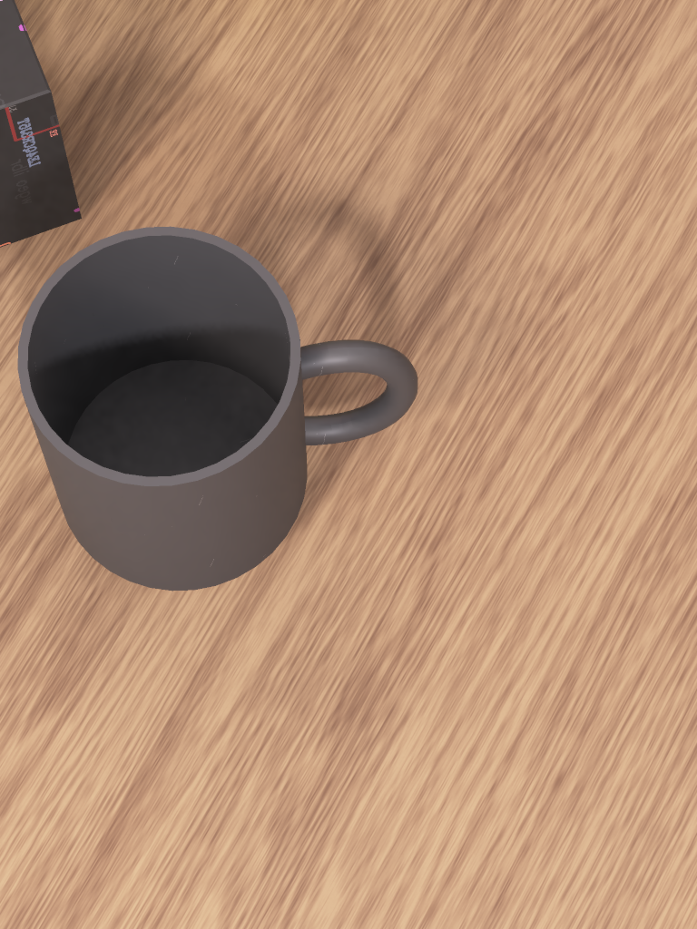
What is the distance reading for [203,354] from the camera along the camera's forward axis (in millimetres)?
808

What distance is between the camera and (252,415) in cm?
80.7

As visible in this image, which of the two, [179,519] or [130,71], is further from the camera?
[130,71]

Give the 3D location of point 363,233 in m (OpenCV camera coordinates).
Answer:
(0.005, -0.081, 0.836)

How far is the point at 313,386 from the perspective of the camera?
0.81 m

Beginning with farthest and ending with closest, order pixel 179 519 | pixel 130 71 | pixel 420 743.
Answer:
pixel 130 71 > pixel 420 743 > pixel 179 519

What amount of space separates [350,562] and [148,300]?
110 millimetres

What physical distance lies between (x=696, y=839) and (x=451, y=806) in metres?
0.08

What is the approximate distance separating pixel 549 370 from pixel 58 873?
23.6 cm

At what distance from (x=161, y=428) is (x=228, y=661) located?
84 millimetres

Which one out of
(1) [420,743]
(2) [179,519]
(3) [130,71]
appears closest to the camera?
(2) [179,519]

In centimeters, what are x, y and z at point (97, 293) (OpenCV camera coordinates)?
(-7.9, -5.4, 74.8)

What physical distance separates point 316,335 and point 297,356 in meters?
0.11

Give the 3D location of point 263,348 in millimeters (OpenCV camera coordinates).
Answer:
(-28, -38, 774)

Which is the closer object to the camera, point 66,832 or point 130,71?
point 66,832

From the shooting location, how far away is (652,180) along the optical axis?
0.84m

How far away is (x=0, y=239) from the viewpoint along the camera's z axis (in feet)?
2.72

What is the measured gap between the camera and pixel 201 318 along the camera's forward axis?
0.78 metres

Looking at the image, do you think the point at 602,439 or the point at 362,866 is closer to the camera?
the point at 362,866

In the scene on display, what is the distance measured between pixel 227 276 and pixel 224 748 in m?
0.15

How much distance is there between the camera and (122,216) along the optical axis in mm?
839

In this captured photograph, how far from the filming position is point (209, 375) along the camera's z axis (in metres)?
0.81

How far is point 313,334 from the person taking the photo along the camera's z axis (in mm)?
822
